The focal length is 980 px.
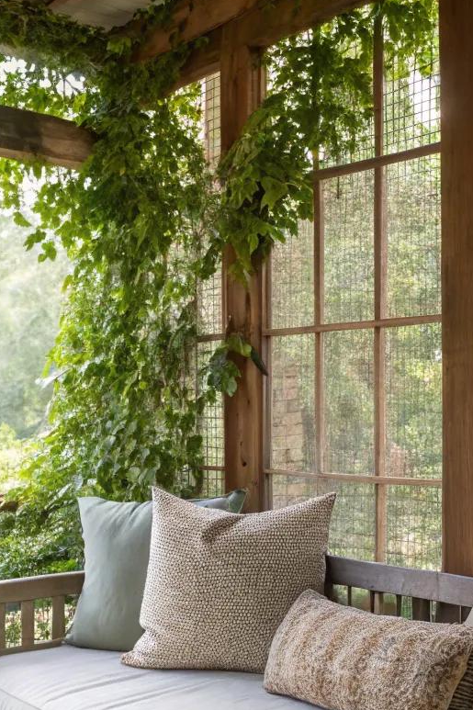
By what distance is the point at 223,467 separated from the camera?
11.1 feet

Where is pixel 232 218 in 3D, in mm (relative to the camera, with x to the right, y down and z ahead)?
(-11, -435, 3255)

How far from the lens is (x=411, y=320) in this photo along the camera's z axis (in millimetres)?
2770

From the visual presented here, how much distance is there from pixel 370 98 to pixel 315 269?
0.52 metres

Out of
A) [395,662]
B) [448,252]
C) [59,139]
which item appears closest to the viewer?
[395,662]

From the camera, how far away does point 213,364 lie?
3.32 meters

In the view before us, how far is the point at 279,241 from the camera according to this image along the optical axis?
319cm

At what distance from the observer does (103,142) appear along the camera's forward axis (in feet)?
12.5

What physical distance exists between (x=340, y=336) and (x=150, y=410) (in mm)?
932

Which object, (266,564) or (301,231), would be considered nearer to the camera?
(266,564)

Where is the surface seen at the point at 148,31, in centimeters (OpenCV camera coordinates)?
(-32, -118, 380)

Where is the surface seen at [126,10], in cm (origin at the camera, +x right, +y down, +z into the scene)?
(-41, -127, 388)

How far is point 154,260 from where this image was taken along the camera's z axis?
364 centimetres

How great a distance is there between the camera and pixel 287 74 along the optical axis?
3143mm

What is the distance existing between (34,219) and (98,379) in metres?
9.02

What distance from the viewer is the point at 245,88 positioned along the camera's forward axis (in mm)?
3366

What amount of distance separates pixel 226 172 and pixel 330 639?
168 centimetres

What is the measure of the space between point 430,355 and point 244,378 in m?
0.78

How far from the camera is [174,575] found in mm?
2681

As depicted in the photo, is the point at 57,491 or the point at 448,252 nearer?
the point at 448,252

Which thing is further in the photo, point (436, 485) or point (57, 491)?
point (57, 491)

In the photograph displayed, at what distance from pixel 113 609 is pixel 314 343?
1.02 m

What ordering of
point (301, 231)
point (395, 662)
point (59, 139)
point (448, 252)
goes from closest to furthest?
1. point (395, 662)
2. point (448, 252)
3. point (301, 231)
4. point (59, 139)
